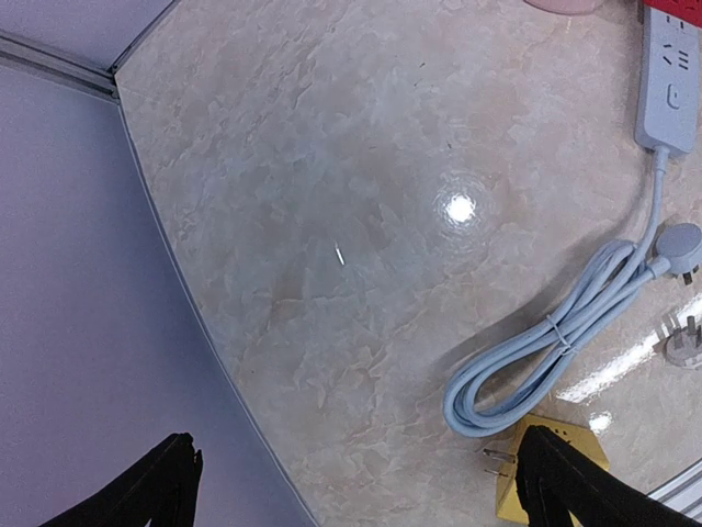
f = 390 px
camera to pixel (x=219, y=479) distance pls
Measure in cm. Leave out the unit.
30.5

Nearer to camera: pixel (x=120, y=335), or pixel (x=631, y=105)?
pixel (x=631, y=105)

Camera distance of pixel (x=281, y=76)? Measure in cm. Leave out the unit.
32.4

